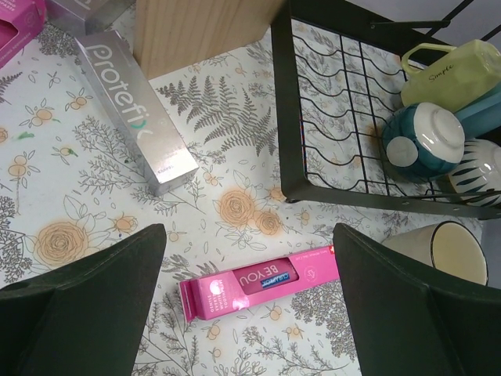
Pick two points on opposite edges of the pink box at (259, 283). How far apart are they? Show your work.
Actual size ≈ 3.8 cm
Edge pixels: (254, 264), (264, 302)
Size in the image = √((264 - 254)² + (302 - 264)²) = 39 px
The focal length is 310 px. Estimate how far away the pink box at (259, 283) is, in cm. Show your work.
Distance from the camera = focal length × actual size / size in the image = 310 × 3.8 / 39 = 30.2 cm
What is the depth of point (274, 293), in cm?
29.6
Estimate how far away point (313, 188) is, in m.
0.311
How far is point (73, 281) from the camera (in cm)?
7.8
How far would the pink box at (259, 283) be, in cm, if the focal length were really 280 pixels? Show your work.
Distance from the camera = focal length × actual size / size in the image = 280 × 3.8 / 39 = 27.3 cm
